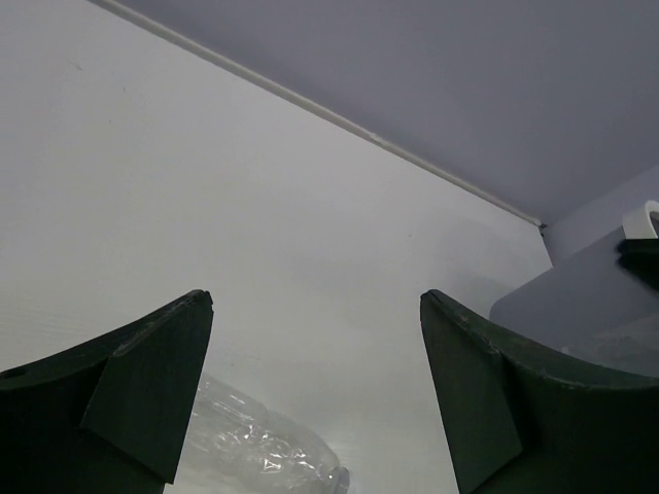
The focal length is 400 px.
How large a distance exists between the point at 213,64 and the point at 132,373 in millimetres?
648

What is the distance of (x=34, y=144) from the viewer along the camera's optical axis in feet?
1.308

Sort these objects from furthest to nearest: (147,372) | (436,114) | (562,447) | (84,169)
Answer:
(436,114), (84,169), (147,372), (562,447)

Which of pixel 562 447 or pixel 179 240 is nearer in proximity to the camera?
pixel 562 447

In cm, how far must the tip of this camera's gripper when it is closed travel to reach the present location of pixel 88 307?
29.5

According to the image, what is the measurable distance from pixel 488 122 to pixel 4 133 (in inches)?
29.25

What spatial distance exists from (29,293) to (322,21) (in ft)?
1.776

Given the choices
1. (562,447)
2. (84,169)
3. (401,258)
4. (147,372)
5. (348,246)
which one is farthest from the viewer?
(401,258)

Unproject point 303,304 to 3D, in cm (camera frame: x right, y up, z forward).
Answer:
(-3.5, -6.1, 48.3)

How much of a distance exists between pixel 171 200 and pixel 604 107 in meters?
0.777

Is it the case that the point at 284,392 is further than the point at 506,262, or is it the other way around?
the point at 506,262

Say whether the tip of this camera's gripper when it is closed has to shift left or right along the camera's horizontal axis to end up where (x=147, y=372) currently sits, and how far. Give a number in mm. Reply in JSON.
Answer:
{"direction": "left", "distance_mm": 40}

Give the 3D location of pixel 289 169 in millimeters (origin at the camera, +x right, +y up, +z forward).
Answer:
(-62, 123, 591)

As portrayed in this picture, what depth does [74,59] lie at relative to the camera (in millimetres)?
478

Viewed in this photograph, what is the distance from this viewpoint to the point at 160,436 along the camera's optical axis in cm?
10.6

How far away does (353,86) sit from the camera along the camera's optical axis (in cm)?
71.4

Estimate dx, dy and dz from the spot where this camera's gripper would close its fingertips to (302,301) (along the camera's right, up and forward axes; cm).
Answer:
(-3.0, -4.2, 33.5)

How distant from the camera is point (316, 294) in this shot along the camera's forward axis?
1.647ft

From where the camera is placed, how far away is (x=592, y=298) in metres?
0.531

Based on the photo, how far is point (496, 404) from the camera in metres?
0.084

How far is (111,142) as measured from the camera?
449mm

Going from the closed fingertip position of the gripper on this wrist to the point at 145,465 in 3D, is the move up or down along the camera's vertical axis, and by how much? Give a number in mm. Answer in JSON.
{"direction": "down", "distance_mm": 36}

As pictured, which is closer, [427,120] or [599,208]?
[427,120]

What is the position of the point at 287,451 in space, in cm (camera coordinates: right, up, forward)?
(-4.3, -19.1, 38.6)

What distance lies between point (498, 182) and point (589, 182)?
20.5cm

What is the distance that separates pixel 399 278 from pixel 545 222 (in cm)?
62.3

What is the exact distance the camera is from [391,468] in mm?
439
